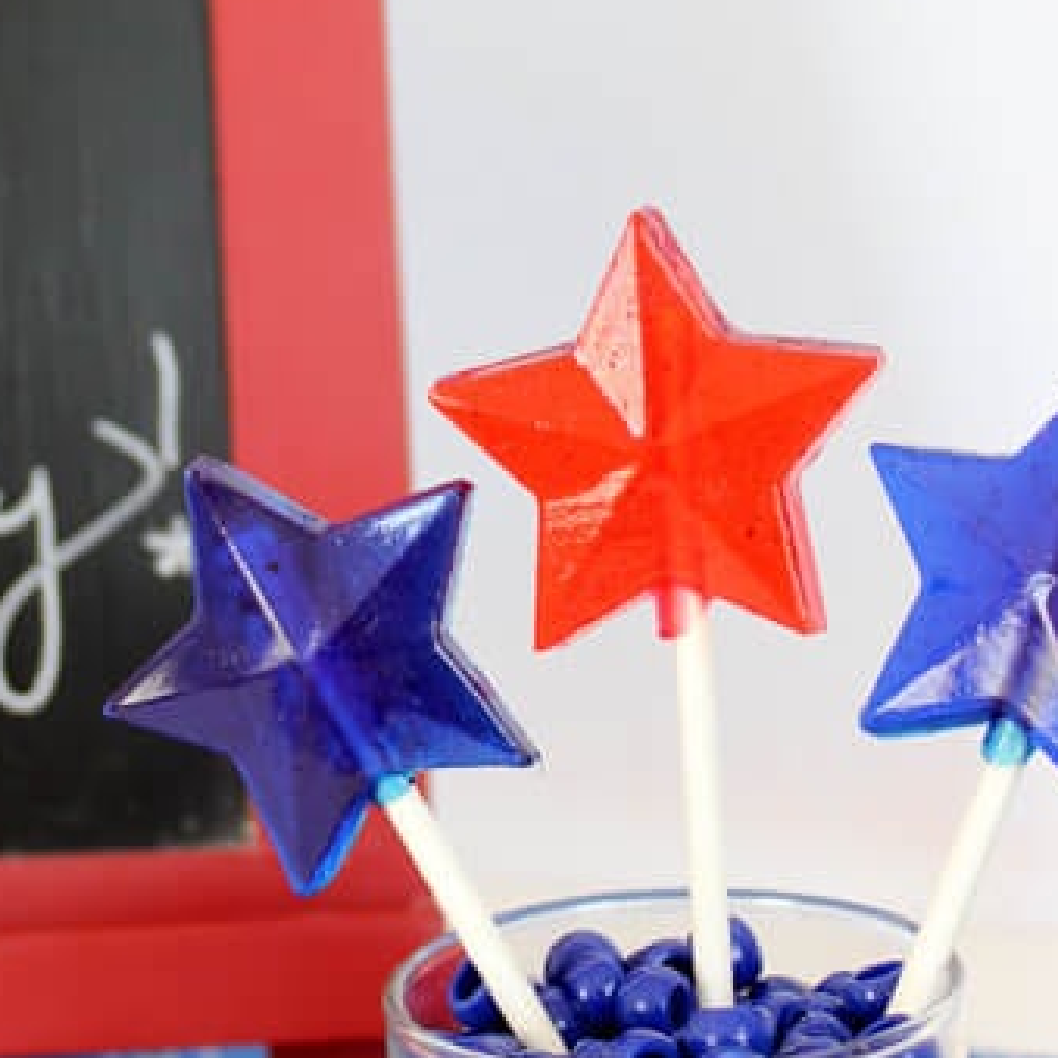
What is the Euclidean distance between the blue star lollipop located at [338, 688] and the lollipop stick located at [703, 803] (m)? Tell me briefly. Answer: Roughly 0.046 metres in a straight line.
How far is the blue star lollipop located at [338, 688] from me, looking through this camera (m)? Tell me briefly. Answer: 0.532 metres.
